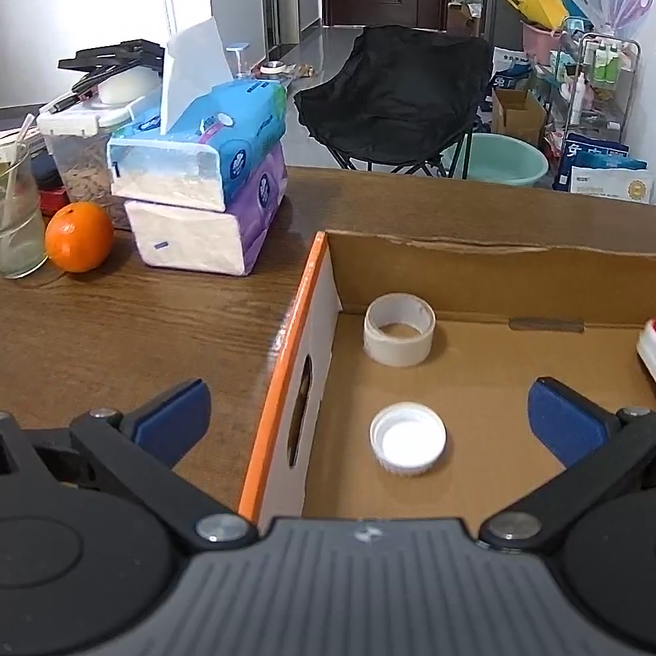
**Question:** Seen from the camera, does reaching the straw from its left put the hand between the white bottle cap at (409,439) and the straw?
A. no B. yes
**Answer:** A

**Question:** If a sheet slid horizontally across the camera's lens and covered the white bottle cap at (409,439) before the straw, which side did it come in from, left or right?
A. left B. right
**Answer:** B

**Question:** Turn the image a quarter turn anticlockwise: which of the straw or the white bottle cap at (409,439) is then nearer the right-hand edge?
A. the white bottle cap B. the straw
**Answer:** A

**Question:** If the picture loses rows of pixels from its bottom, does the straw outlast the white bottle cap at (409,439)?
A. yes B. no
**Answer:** A

